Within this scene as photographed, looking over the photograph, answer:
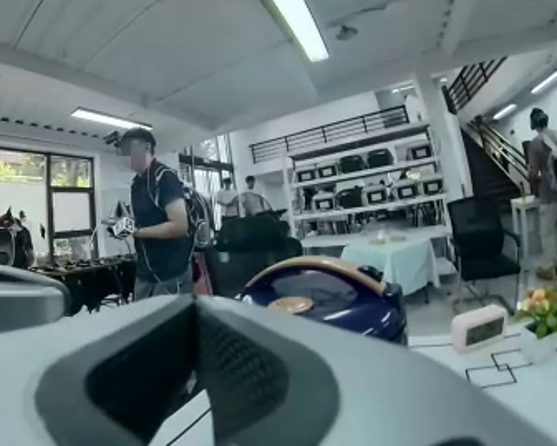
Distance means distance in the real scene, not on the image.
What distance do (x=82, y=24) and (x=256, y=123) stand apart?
116.47 inches

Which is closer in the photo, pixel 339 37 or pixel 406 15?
pixel 339 37

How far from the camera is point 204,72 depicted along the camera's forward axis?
2.46 meters

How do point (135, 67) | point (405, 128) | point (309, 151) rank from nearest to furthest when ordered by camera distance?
point (135, 67) → point (405, 128) → point (309, 151)

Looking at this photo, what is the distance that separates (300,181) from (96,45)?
114.46 inches

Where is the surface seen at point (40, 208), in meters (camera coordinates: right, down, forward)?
(-3.758, -0.082, 2.866)

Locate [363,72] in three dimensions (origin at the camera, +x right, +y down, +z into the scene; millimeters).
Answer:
(1327, -2048, 3252)

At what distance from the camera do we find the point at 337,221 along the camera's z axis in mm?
5537

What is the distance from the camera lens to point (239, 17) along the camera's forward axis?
1.73 m

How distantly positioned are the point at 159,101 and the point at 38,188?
2560 millimetres

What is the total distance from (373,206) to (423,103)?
1552 millimetres

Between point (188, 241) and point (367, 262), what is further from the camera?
point (367, 262)

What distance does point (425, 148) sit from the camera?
9.648 ft

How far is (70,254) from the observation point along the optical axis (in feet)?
11.19

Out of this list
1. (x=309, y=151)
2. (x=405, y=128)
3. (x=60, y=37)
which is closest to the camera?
(x=60, y=37)

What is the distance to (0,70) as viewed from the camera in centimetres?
106.6

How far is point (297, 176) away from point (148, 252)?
8.275ft

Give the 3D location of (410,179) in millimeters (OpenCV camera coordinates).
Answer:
(1588, -459, 2992)

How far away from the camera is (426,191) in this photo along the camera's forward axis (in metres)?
2.93

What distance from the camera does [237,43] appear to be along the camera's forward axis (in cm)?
210.6

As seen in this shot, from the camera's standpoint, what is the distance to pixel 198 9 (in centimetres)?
150.3

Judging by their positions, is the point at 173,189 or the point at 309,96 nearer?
the point at 173,189

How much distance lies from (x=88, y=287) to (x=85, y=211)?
10.800 ft
